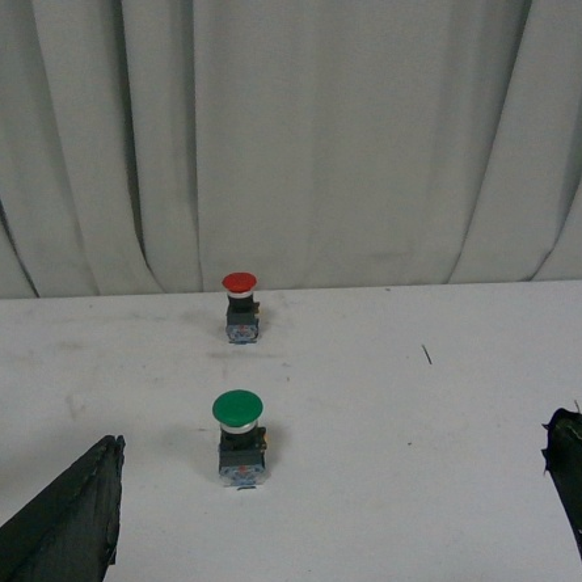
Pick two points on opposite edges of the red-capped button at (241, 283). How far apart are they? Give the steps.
Physical size: about 3.6 cm
Edge pixels: (223, 283), (256, 283)
Size in the image = 256 - 223 = 33 px
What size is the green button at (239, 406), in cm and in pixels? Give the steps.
Physical size: about 3.6 cm
Edge pixels: (216, 418), (259, 397)
Size in the image = sqrt((259 - 216)^2 + (418 - 397)^2) = 48 px
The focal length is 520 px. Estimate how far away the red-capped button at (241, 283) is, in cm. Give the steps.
Distance from the camera = focal length * physical size / size in the image = 520 * 3.6 / 33 = 56.7 cm
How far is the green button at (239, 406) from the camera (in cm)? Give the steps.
Distance from the camera = focal length * physical size / size in the image = 520 * 3.6 / 48 = 39.0 cm
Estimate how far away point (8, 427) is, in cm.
49.4
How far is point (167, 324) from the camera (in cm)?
64.4
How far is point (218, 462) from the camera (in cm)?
44.7
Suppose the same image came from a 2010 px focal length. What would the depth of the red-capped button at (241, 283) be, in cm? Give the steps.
Distance from the camera = focal length * physical size / size in the image = 2010 * 3.6 / 33 = 219.3 cm
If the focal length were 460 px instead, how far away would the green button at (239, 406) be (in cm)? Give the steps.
Distance from the camera = focal length * physical size / size in the image = 460 * 3.6 / 48 = 34.5 cm
